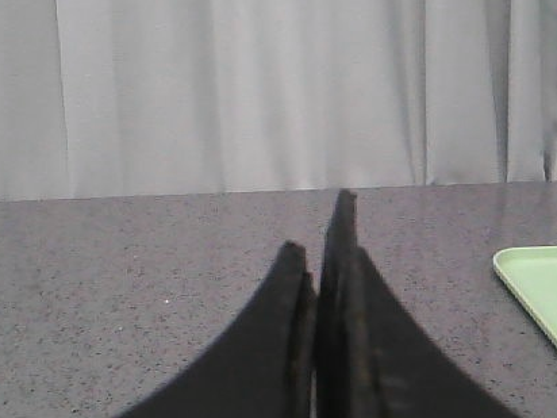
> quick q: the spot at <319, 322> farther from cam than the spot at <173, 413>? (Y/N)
Y
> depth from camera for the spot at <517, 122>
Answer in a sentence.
The camera is 84 cm from the spot at <517, 122>.
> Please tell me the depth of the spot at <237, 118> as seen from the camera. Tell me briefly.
Close to 82 cm.
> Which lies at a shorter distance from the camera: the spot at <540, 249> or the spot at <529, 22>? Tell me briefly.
Should be the spot at <540, 249>.
